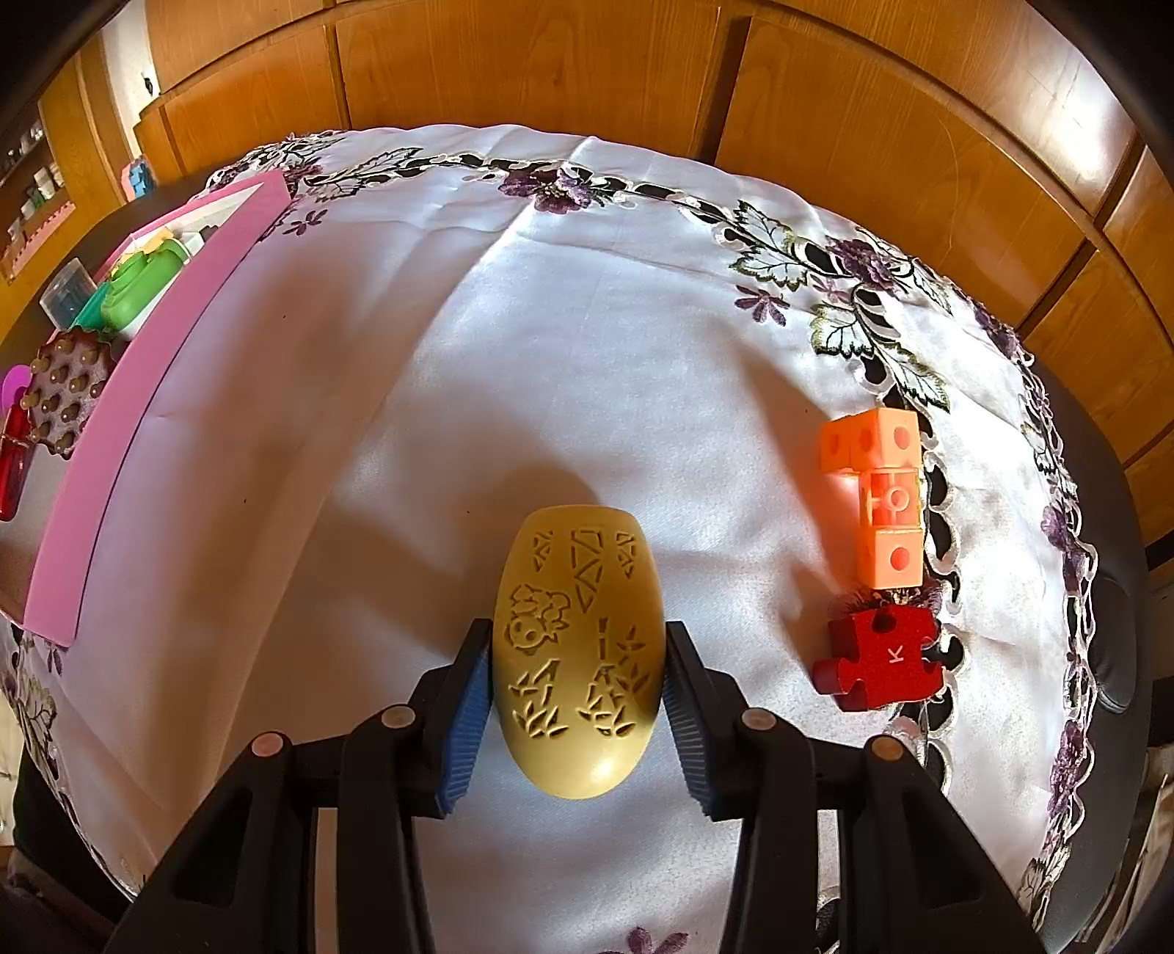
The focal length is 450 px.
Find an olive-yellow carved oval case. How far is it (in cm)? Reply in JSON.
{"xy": [580, 610], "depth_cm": 10.3}
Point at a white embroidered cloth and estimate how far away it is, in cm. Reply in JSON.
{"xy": [475, 329], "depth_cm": 16.5}
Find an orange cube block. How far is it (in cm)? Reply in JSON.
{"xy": [886, 558], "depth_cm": 12.0}
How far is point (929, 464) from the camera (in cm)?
16.3
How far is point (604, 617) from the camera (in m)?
0.10
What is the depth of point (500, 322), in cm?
16.8
